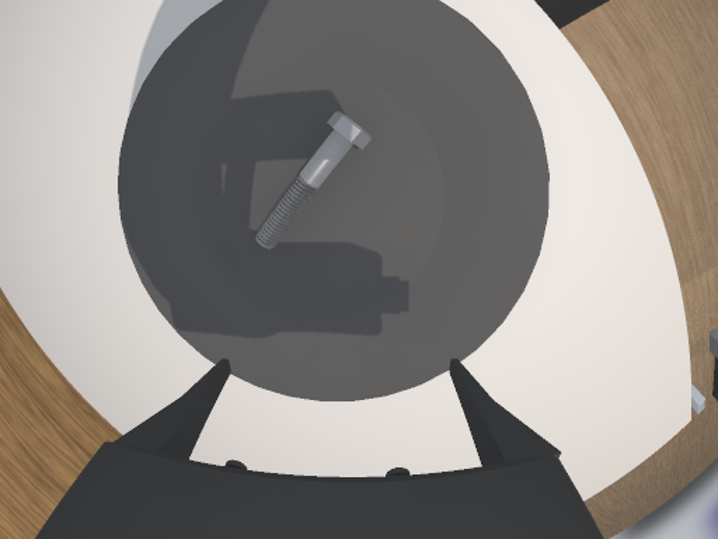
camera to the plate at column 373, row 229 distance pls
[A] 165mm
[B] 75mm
[A] 165mm
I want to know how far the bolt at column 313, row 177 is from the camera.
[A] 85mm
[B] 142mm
[B] 142mm
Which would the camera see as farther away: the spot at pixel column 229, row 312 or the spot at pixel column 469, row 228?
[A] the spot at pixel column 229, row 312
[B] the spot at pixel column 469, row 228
[A] the spot at pixel column 229, row 312
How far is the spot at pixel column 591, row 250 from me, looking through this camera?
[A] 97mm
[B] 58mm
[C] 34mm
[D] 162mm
[D] 162mm
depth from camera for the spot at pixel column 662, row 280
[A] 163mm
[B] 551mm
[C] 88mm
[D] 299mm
[A] 163mm
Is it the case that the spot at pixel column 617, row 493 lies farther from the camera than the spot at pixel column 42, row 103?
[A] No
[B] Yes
[B] Yes
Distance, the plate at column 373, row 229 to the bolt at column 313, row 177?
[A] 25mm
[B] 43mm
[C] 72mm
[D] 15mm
[B] 43mm
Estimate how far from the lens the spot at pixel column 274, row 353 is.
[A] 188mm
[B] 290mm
[A] 188mm
